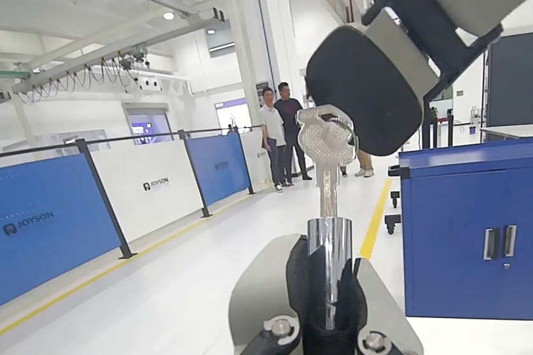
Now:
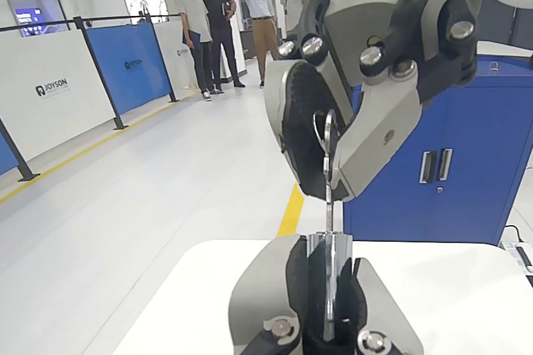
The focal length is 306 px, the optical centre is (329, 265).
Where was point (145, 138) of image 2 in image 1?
[225, 224]
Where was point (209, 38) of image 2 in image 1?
[283, 142]
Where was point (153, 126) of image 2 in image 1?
[233, 214]
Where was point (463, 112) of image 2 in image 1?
[524, 190]
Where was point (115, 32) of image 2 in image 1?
[209, 141]
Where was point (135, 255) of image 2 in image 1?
[206, 327]
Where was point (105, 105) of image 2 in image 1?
[196, 198]
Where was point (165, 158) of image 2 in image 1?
[240, 241]
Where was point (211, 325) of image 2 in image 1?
out of view
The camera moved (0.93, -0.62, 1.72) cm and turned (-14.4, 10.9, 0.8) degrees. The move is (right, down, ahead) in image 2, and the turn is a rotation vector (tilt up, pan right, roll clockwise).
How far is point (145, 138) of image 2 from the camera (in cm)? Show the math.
In image 1: (225, 224)
Lens distortion: small
Without the rotation = (225, 224) rotated by (14.4, -10.9, -0.8) degrees = (142, 135)
Disparity in x = 142 - 145 = -3 px, too small to triangulate
Estimated depth: about 330.7 cm
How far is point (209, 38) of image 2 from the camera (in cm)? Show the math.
In image 1: (283, 142)
Lens distortion: too large to triangulate
Estimated depth: about 429.0 cm
